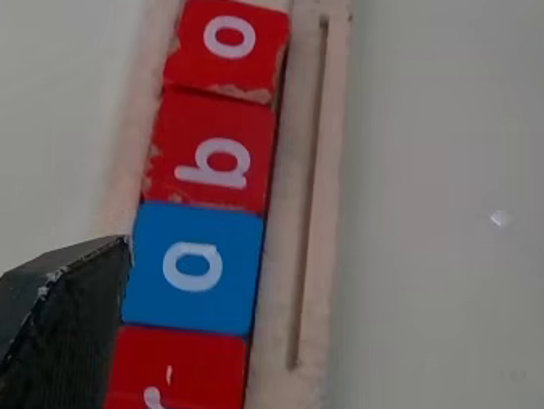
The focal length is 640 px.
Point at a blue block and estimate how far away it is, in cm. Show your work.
Pixel: (194, 254)
Endpoints: (185, 329), (200, 207)
Size in pixels = √((200 − 185)² + (329 − 207)²) = 123 px
Real size ≈ 3.1 cm
Distance from the camera = focal length × real size / size in pixels = 640 × 3.1 / 123 = 16.1 cm
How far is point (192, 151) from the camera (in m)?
0.166
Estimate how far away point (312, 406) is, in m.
0.150
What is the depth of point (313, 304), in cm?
15.9
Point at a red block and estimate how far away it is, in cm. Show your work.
Pixel: (231, 49)
Endpoints: (176, 39), (281, 60)
Size in pixels = √((281 − 176)² + (60 − 39)²) = 107 px
Real size ≈ 3.0 cm
Distance from the camera = focal length × real size / size in pixels = 640 × 3.0 / 107 = 17.9 cm
